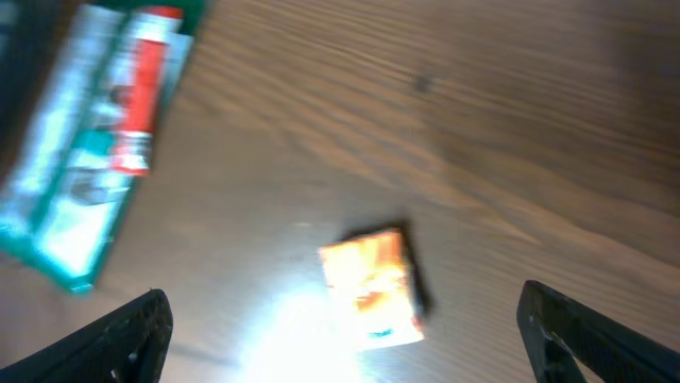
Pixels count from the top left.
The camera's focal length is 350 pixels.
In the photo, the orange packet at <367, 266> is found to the right of the gripper.
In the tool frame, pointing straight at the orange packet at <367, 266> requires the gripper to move down.
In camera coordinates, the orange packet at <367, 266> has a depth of 0.24 m.
